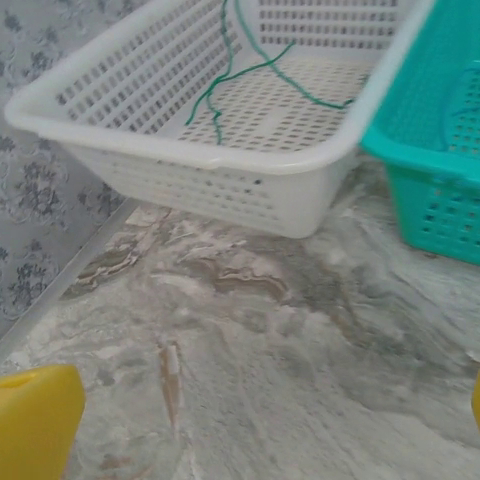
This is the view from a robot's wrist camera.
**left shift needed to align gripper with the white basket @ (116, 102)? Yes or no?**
yes

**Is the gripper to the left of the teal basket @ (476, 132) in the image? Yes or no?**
yes

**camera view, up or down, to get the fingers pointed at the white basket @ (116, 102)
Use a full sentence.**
In the wrist camera frame, the gripper points at the white basket @ (116, 102) by going up.

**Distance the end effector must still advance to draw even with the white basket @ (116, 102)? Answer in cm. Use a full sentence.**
The approach-axis offset between the TCP and the white basket @ (116, 102) is 30.2 cm.

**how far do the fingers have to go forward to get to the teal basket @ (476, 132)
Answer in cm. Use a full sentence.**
The forward offset of the teal basket @ (476, 132) from the gripper's fingertips along the gripper's pointing direction is 28.9 cm.

